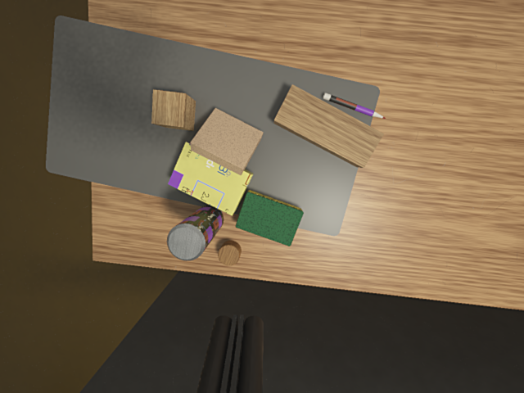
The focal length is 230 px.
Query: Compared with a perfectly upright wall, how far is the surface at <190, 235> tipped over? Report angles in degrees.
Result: 90
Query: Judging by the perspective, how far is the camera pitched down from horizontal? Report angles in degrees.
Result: 80
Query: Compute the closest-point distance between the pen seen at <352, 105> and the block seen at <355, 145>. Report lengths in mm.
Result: 12
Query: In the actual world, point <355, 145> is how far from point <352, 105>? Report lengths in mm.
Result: 72
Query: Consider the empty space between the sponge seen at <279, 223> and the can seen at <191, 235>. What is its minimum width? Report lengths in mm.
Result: 26
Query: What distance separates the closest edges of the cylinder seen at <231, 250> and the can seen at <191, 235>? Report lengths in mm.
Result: 27
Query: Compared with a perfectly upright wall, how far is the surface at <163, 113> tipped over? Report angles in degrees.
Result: 90
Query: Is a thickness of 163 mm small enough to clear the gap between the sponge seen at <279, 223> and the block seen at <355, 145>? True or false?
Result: False.
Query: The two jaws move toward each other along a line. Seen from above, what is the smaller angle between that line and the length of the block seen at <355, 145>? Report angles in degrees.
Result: 27
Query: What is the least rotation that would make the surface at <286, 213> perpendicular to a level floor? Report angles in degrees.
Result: 90
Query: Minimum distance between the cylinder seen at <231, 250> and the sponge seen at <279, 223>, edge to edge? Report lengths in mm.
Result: 36
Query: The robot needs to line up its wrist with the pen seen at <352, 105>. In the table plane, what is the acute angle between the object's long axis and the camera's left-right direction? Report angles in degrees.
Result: 20
